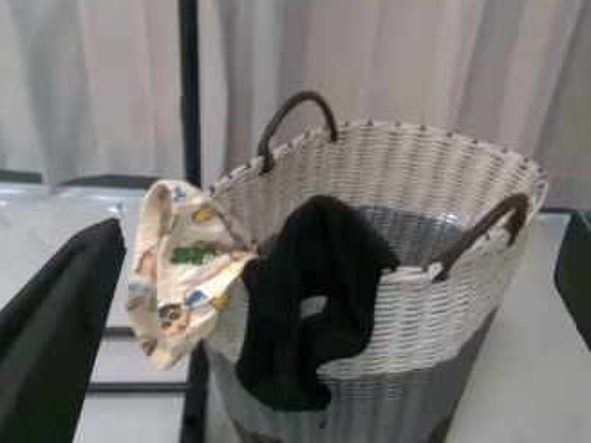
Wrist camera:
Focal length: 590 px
[INFO] additional distance pixel (568, 161) beyond pixel (539, 313) (m): 0.27
[INFO] additional distance pixel (501, 13) beyond pixel (548, 400) (m): 0.26
[INFO] additional distance pixel (226, 431) beyond pixel (309, 315) (m): 0.39
[INFO] pixel (555, 393) depth estimate (m): 1.04
[INFO] true distance pixel (555, 393) to pixel (309, 315) (m): 0.73
